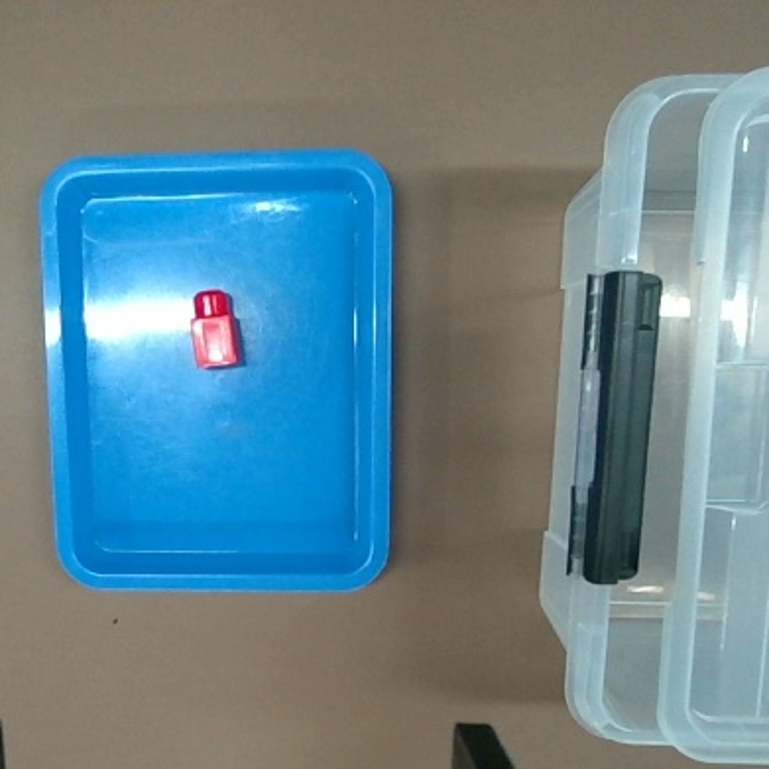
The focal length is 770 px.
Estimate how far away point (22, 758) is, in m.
0.668
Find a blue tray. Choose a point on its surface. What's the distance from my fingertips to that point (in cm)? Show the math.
Where the fingertips would meet: at (227, 768), depth ≈ 16.4 cm
Blue tray: at (73, 394), depth ≈ 60.2 cm
Forward = object depth − fingertip depth = 60.2 − 16.4 = 43.8 cm
Right of the fingertips ≈ -14.9 cm
Down from the fingertips ≈ -13.0 cm
Straight-line distance = √(forward² + right² + down²) = √(43.8² + (-14.9)² + (-13.0)²) = 48.1 cm
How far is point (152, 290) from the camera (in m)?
0.600
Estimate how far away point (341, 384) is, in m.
0.605
